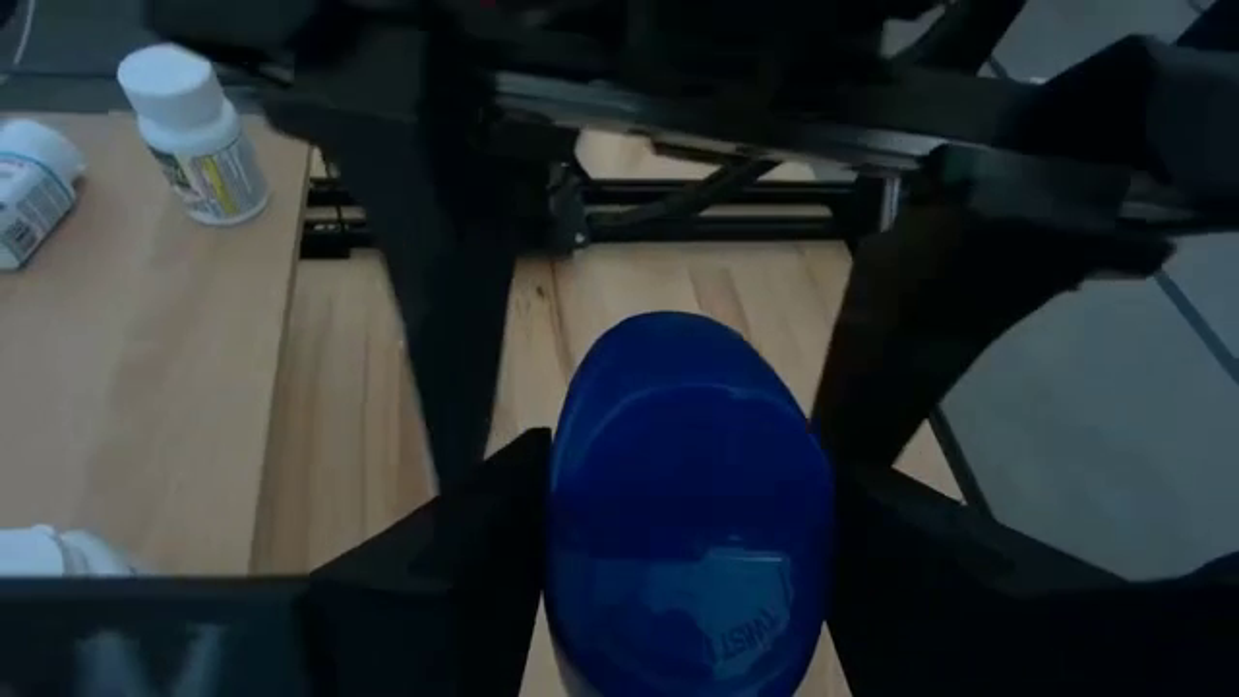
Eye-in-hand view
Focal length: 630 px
I'm about to grab the white bottle located at (190, 132). How wide is it (cm)? Leave out the unit.
4.9
camera to the blue bottle located at (690, 521) distance pls
[cm] Leave out the unit.
8.3
What's the distance to the white bottle located at (190, 132) from the camera position (cm)? Leave out the unit.
34.7
